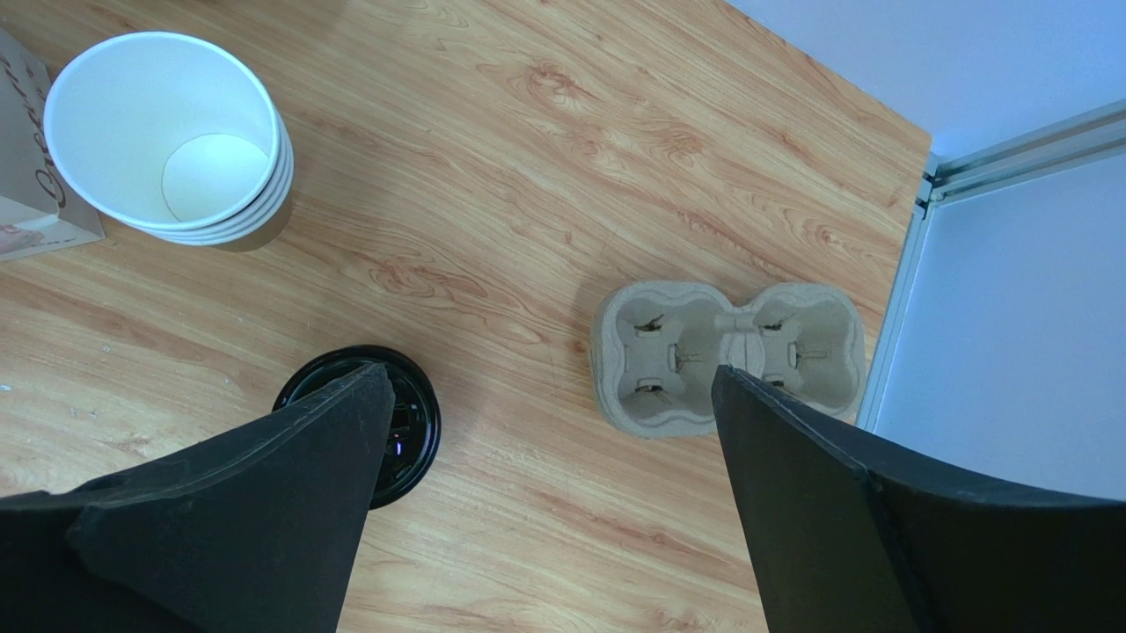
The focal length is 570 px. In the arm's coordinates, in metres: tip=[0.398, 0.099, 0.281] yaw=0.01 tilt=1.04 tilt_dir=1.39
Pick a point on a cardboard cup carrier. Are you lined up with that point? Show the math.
Cardboard cup carrier: at (727, 340)
Where the gripper would land if lowered vertically: (441, 386)
Offset right in the image ≈ 0.188 m
Offset up in the image ≈ 0.031 m
Image right, in the arm's axes = (cos(yaw), sin(yaw)) = (cos(0.01), sin(0.01)) = (1.000, 0.010)
Image up, in the arm's axes = (-sin(yaw), cos(yaw)) = (-0.010, 1.000)
Move = offset right × image right + offset up × image up = 0.188 × (1.000, 0.010) + 0.031 × (-0.010, 1.000) = (0.188, 0.033) m
Goal = tip + move = (0.398, 0.099) + (0.188, 0.033) = (0.586, 0.132) m
Distance to move = √(0.188² + 0.033²) = 0.191 m
Lined up (within 0.02 m)? 0.191 ≥ 0.02, so no
